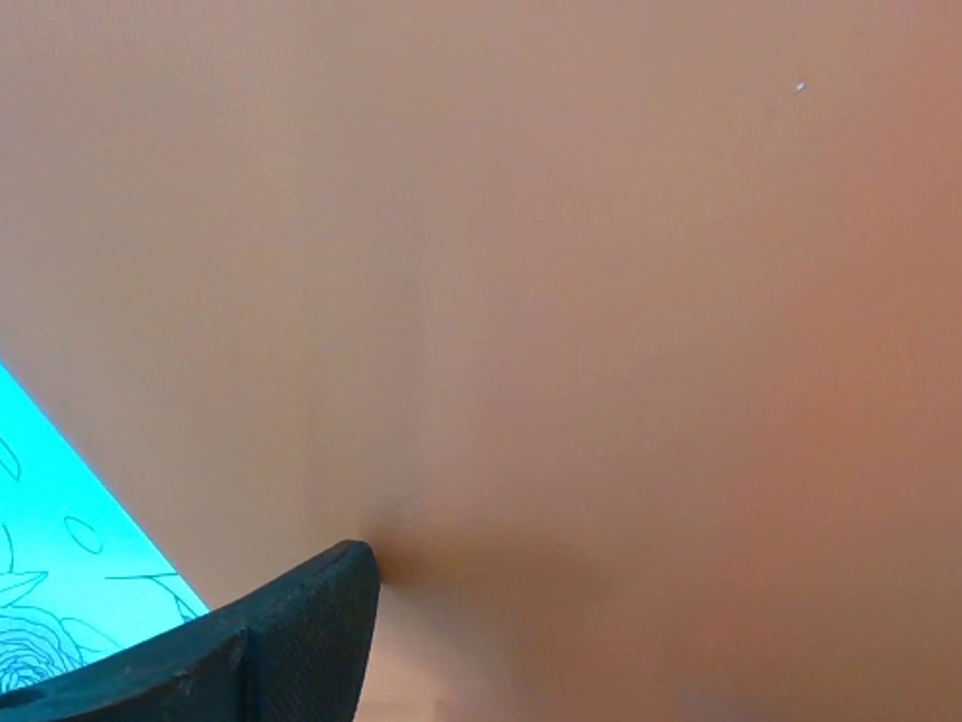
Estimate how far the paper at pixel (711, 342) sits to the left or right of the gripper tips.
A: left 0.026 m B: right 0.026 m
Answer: B: right 0.026 m
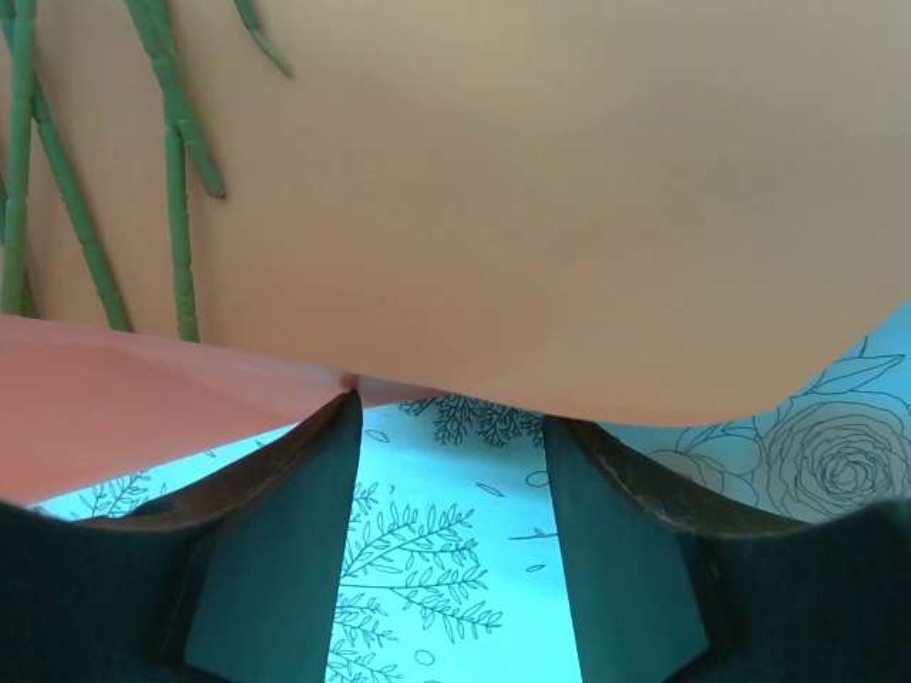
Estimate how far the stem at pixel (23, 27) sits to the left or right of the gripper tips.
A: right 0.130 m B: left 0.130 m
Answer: B: left 0.130 m
